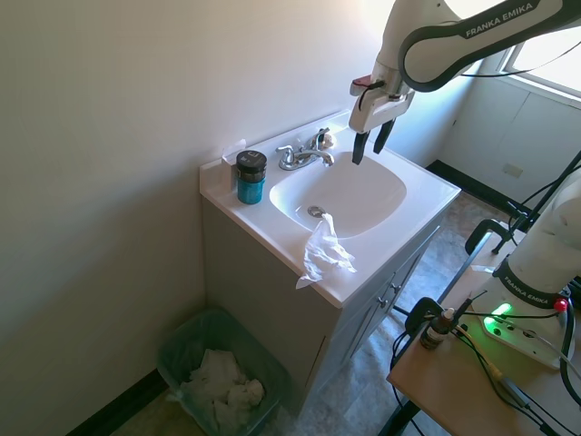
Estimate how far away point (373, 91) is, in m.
0.71
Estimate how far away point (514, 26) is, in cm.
49.7
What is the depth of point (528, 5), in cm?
48.0
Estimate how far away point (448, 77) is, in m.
0.57
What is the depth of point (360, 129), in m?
0.72
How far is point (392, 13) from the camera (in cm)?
65.1
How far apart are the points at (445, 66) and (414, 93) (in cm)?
25.0
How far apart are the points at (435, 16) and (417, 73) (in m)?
0.13
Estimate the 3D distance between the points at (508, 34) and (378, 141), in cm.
38.5
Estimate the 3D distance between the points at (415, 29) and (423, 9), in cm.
3.2
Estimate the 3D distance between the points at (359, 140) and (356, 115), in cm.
7.9
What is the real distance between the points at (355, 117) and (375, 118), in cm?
4.9
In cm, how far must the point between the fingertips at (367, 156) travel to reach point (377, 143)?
4.6
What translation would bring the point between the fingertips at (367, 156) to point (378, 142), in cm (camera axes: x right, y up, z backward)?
2.8, 3.7, -1.0
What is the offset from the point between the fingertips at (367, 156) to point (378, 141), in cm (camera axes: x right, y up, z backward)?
2.8, 3.9, -0.9
